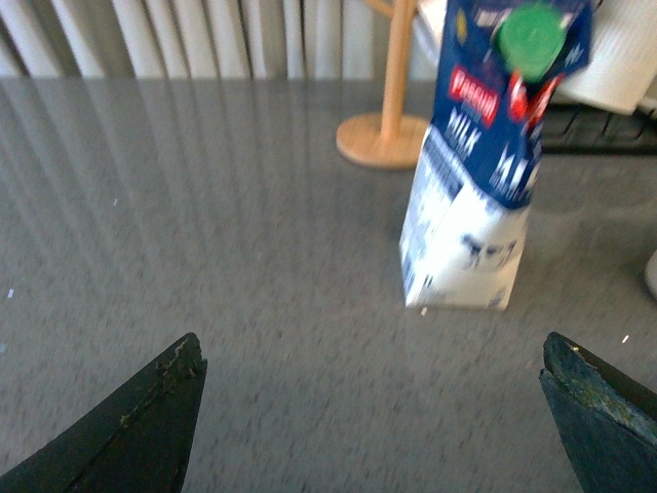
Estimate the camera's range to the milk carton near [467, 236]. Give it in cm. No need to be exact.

23 cm

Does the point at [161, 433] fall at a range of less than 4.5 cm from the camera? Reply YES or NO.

NO

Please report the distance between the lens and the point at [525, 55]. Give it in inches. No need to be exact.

7 in

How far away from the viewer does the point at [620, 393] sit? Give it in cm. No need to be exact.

8 cm

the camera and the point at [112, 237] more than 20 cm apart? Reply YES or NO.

YES

